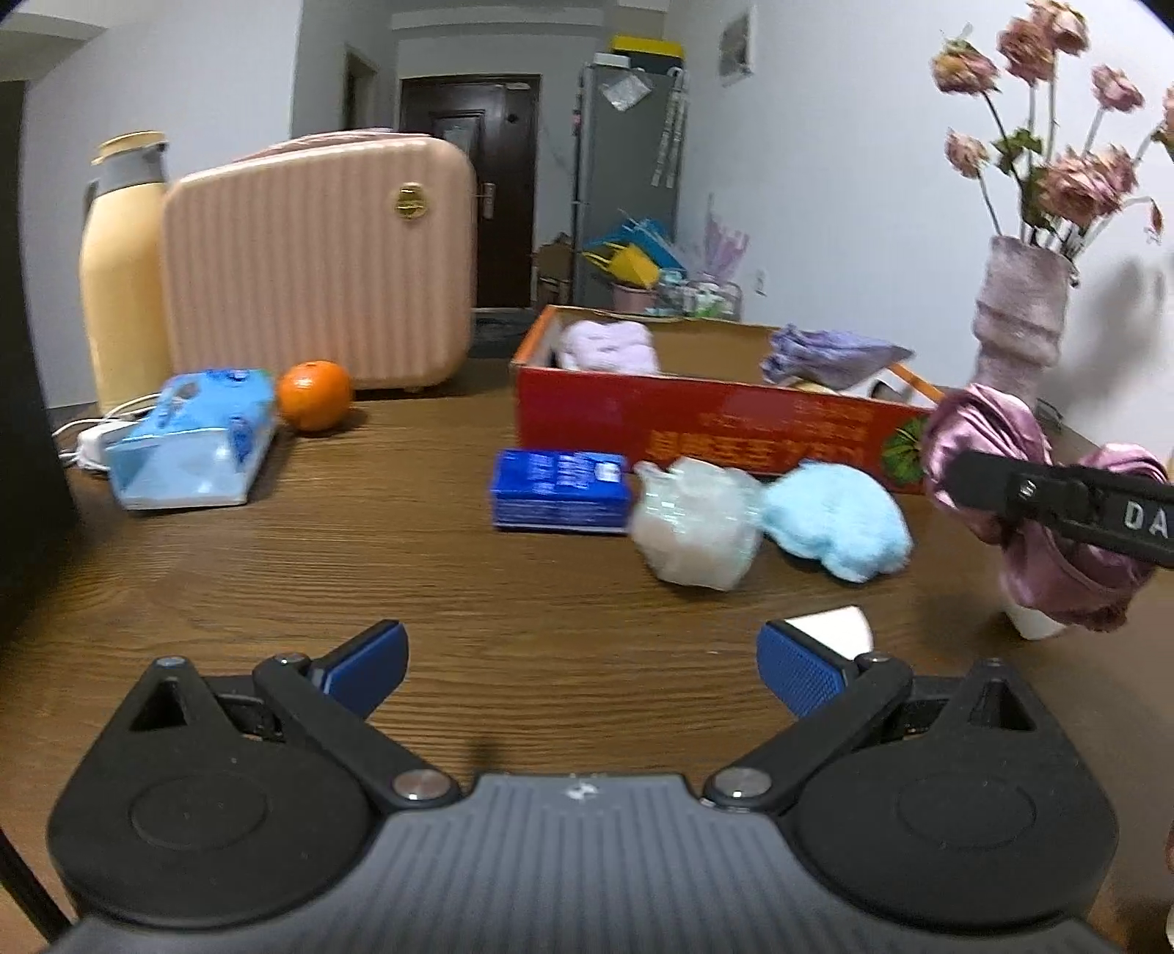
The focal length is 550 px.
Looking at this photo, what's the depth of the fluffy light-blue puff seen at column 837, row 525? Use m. 0.266m
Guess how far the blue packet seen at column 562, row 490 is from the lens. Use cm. 28.8cm
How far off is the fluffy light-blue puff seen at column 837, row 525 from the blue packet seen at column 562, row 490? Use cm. 14.7cm
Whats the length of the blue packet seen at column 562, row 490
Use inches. 2.9in
